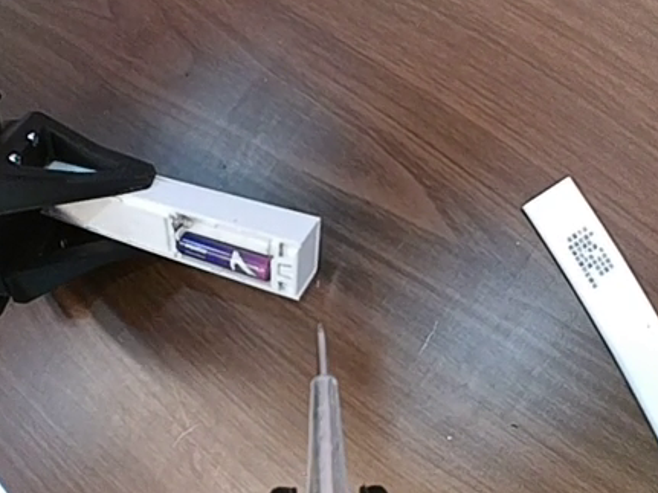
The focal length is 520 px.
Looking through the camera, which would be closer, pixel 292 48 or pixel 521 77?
pixel 521 77

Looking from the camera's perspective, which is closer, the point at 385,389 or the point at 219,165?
the point at 385,389

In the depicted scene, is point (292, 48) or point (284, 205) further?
point (292, 48)

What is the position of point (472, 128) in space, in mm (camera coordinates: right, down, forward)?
(71, -58, 246)

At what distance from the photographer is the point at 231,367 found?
0.785 ft

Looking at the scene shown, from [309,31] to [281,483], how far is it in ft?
0.778

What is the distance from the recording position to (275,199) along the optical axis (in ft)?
0.837

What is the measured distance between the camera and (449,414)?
217 millimetres

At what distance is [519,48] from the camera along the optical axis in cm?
25.2

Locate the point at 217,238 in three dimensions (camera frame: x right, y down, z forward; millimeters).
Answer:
(-45, -3, 207)

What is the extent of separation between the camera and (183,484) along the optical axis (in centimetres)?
22.9

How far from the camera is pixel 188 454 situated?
233 millimetres

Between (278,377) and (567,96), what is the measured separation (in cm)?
20.1

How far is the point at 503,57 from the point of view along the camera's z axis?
0.252 m

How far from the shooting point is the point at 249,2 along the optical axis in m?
0.288

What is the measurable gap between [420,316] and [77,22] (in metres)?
0.303

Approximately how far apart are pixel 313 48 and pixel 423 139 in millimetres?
83

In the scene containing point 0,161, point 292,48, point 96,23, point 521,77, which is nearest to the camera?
point 0,161

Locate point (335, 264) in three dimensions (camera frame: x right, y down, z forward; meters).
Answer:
(0.003, 0.009, 0.242)

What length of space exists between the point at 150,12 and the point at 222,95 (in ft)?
0.306

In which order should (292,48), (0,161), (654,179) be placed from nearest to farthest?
1. (0,161)
2. (654,179)
3. (292,48)

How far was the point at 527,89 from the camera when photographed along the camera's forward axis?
246 millimetres

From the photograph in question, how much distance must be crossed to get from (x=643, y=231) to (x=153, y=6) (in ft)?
1.043
